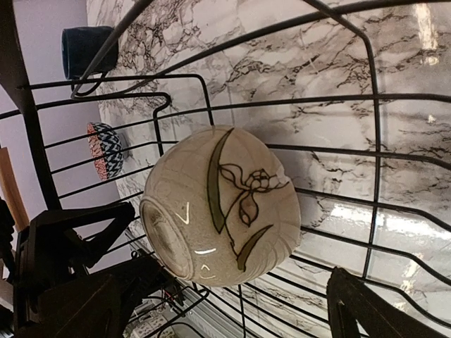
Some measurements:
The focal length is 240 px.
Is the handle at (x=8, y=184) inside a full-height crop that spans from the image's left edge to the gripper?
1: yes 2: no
1: yes
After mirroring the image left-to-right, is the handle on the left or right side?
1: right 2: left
1: right
